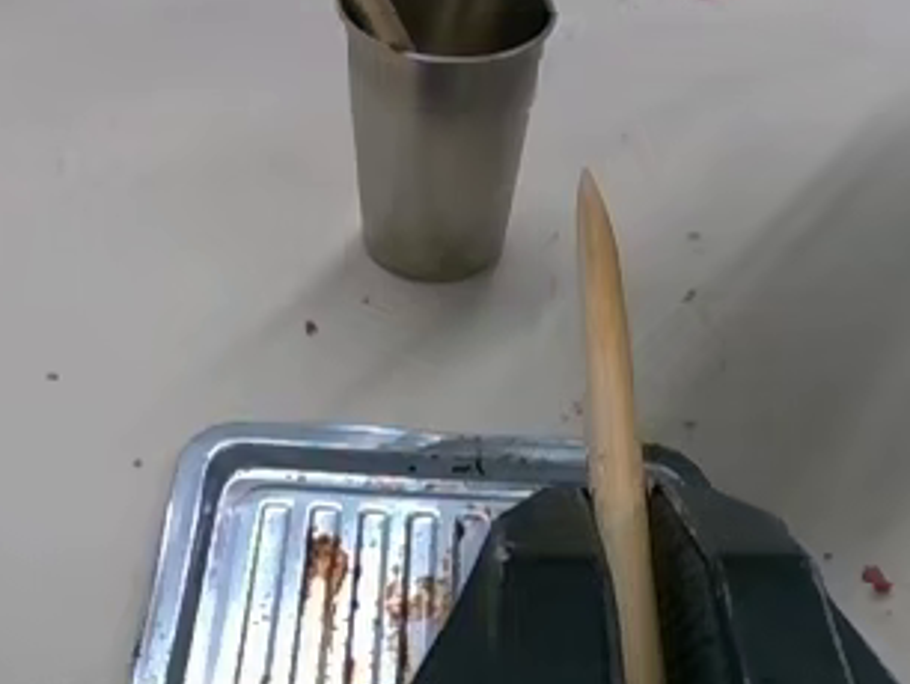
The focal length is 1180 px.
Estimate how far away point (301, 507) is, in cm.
29.5
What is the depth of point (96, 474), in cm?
30.2
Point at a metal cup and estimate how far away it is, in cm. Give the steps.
Location: (447, 117)
Edges: (353, 120), (531, 112)
Size in pixels = √((531 − 353)² + (120 − 112)²) = 178 px
Physical size ≈ 5.1 cm
Depth = focal length × physical size ÷ size in pixels = 1180 × 5.1 ÷ 178 = 33.8 cm
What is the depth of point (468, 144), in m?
0.335
